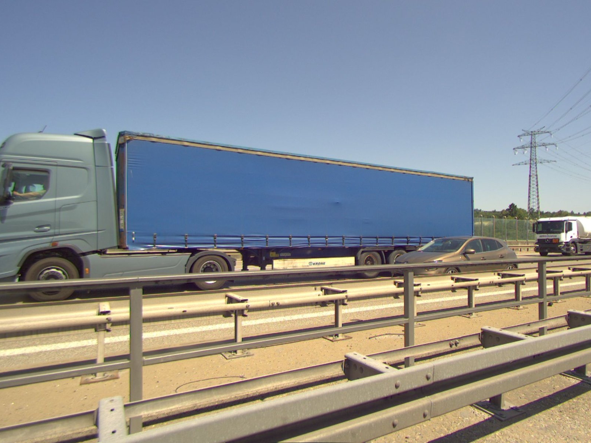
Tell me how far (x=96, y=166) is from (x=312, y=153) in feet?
20.2

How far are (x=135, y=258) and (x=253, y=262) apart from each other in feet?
10.3

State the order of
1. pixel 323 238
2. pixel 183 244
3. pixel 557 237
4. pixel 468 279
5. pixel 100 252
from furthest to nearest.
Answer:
pixel 557 237, pixel 323 238, pixel 183 244, pixel 100 252, pixel 468 279

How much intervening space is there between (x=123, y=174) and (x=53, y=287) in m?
3.89

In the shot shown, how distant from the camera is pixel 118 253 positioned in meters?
9.14

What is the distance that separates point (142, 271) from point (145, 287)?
0.43 meters

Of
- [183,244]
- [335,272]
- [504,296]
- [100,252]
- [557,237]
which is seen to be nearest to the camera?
[504,296]

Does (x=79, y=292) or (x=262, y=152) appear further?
(x=262, y=152)

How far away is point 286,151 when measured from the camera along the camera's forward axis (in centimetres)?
1143

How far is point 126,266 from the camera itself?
927 centimetres

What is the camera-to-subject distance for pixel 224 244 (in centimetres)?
1038

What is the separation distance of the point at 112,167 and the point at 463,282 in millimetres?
8295

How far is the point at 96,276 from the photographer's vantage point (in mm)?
8969

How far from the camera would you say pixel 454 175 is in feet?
49.6

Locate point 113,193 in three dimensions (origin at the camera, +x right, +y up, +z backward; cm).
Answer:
(-445, 66, -919)

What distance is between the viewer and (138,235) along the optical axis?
9.36 m

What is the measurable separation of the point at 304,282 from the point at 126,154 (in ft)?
19.4

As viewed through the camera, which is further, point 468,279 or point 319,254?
point 319,254

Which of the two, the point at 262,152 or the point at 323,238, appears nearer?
the point at 262,152

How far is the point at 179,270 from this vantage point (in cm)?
976

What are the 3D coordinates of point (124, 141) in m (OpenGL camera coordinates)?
(-4.27, 1.92, -9.32)

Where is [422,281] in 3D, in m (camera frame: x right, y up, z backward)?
(2.07, -0.94, -5.82)

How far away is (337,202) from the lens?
12257 millimetres
